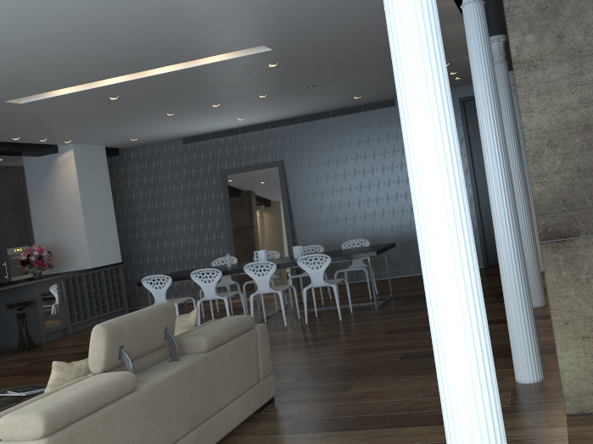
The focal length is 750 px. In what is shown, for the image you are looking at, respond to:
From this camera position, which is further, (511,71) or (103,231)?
(103,231)

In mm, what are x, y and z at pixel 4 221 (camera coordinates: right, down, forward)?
(-5322, -15, 14057)

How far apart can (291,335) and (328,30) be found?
11.3 ft

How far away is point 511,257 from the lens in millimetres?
5018

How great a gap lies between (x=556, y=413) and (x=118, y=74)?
17.4ft

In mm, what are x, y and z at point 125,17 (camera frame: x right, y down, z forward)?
(-1274, -1526, 5624)

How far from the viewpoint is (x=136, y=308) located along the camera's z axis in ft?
47.1

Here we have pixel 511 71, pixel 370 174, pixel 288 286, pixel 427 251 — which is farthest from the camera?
pixel 370 174

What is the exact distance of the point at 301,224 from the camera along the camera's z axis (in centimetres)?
1319

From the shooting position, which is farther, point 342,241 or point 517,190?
point 342,241

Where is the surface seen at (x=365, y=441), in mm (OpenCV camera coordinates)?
(401, 1273, 4404)

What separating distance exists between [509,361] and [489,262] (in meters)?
6.75

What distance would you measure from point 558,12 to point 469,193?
829cm

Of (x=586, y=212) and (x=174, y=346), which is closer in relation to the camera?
(x=586, y=212)

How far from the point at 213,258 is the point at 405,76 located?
11728mm

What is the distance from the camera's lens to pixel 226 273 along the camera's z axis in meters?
10.0

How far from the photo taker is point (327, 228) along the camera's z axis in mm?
13043

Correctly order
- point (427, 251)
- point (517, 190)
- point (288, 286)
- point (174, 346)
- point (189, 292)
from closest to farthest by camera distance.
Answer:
point (427, 251), point (174, 346), point (517, 190), point (288, 286), point (189, 292)

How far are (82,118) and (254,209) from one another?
13.5ft

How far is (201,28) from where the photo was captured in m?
6.24

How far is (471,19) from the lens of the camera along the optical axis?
5.02 m

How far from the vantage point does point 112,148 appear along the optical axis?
1407cm

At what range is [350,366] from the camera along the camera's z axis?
6.43 metres
